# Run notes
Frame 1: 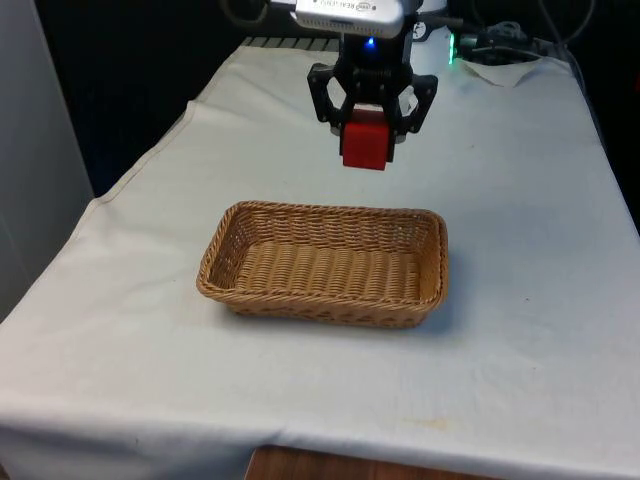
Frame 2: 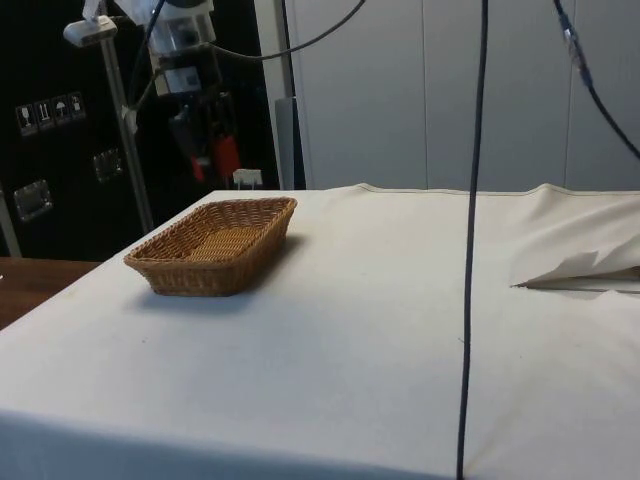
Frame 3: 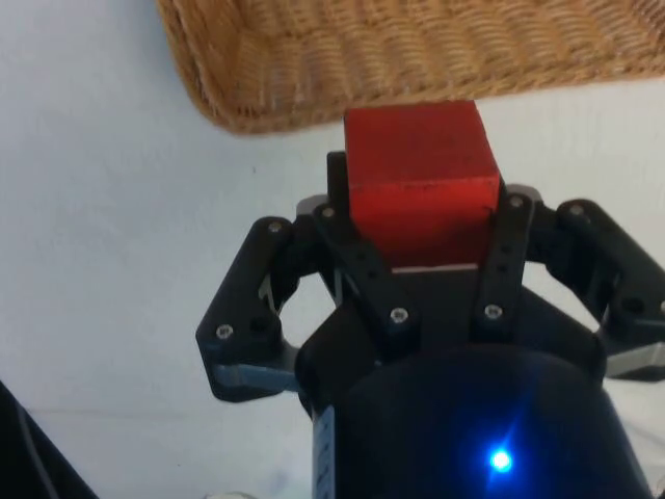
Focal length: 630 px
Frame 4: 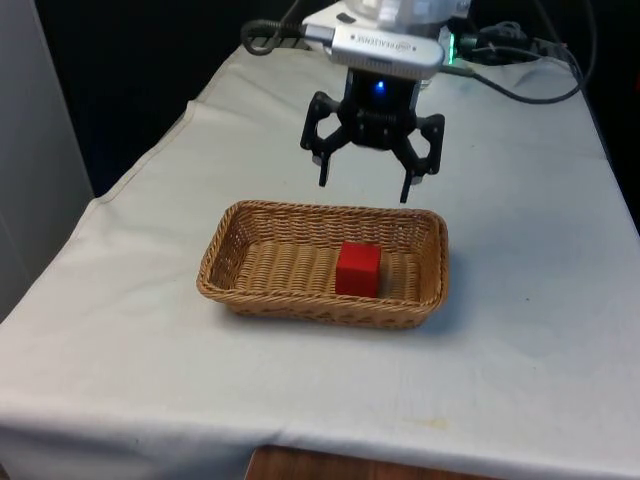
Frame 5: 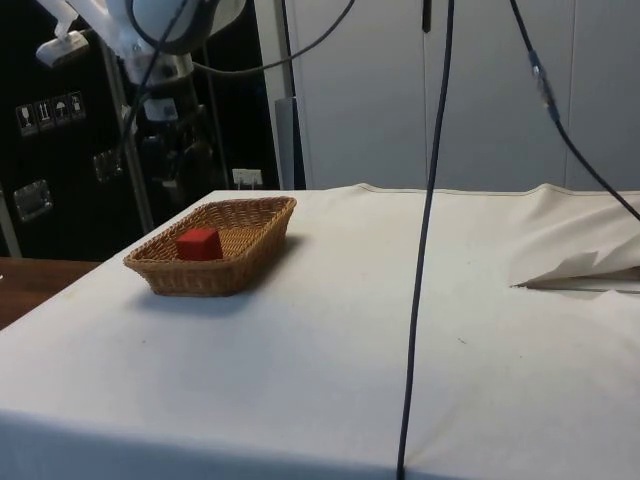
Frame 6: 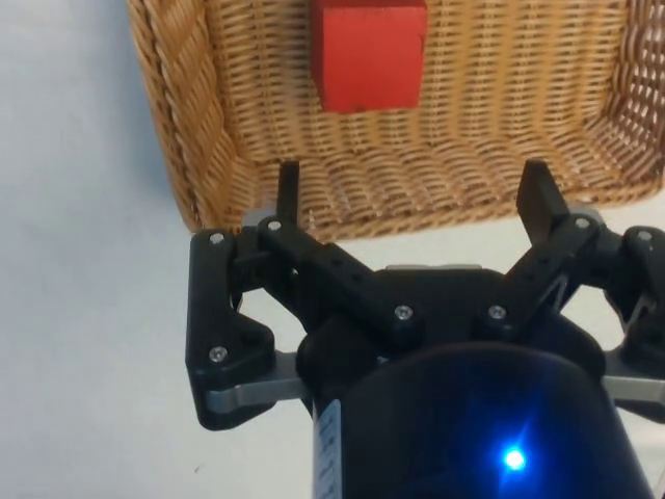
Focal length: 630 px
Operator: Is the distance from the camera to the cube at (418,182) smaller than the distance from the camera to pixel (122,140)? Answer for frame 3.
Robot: yes
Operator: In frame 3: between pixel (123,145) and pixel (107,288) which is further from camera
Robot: pixel (107,288)
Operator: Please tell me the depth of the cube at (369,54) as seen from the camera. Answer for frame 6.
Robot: 0.296 meters
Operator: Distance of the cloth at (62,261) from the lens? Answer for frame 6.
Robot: 0.426 meters
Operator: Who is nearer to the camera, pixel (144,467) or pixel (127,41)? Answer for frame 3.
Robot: pixel (127,41)
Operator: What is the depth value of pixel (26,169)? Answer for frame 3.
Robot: 0.444 meters
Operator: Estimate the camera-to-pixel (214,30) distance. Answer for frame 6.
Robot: 0.333 meters
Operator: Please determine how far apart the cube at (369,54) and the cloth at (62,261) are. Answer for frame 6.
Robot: 0.256 meters
